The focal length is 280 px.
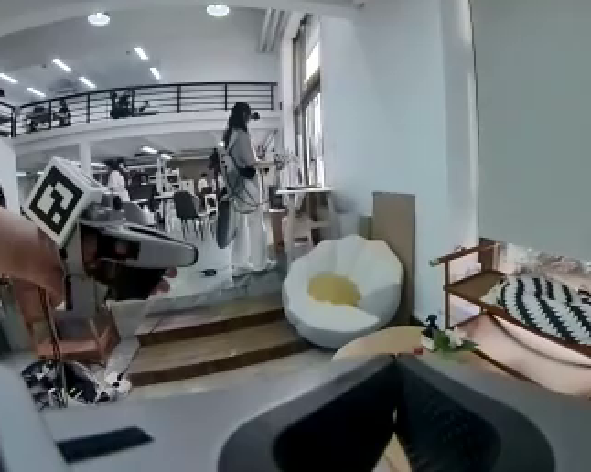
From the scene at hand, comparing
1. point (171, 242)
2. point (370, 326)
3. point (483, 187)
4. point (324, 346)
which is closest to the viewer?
point (171, 242)

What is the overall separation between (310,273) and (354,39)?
2217 millimetres

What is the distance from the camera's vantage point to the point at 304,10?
208.7 centimetres

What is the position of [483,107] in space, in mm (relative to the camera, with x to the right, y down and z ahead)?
(981, -728, 1169)

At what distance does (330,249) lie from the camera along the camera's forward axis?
2.243 m

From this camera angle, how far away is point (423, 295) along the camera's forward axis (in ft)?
5.521

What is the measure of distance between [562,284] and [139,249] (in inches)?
46.21

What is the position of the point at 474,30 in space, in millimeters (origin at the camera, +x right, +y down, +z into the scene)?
(924, -1209, 1108)

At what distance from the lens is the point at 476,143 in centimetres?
126.6

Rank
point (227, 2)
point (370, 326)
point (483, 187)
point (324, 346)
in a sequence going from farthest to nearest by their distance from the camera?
point (227, 2), point (324, 346), point (370, 326), point (483, 187)

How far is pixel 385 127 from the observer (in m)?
1.922

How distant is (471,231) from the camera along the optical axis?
136.9 cm

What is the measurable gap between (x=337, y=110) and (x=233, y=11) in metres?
4.387

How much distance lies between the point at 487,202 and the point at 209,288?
7.700 ft

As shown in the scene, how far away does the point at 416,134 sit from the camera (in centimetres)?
153.0

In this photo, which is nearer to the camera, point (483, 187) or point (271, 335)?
point (483, 187)

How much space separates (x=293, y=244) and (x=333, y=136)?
1.380m

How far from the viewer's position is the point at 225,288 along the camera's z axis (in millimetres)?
2528

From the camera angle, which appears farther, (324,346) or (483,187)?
(324,346)

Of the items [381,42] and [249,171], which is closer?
[381,42]

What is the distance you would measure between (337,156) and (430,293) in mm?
2002

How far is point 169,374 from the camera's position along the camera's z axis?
174.3 centimetres

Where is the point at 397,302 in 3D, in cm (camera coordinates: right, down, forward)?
(65.1, 45.2, 170.7)
